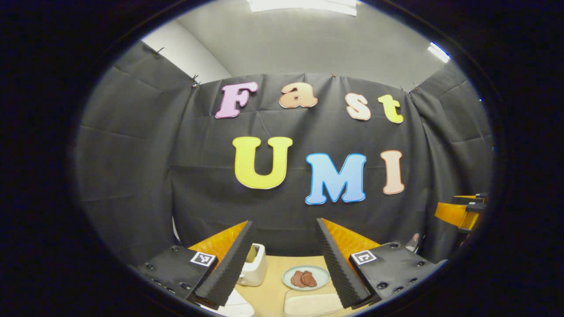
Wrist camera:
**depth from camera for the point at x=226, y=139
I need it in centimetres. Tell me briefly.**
The depth of the point at x=226, y=139 is 84.8 cm.

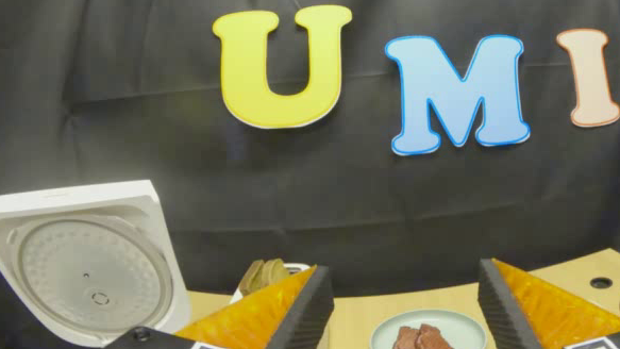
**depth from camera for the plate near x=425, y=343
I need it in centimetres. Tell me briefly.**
The depth of the plate near x=425, y=343 is 53.4 cm.

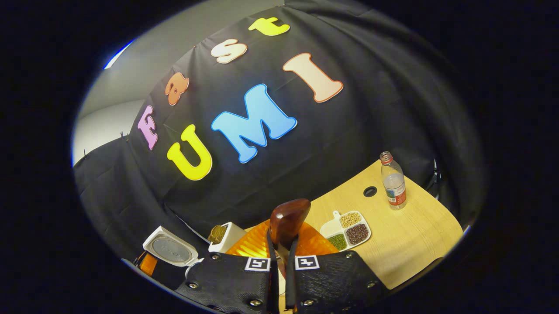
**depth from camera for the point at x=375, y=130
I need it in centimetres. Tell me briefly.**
The depth of the point at x=375, y=130 is 52.9 cm.

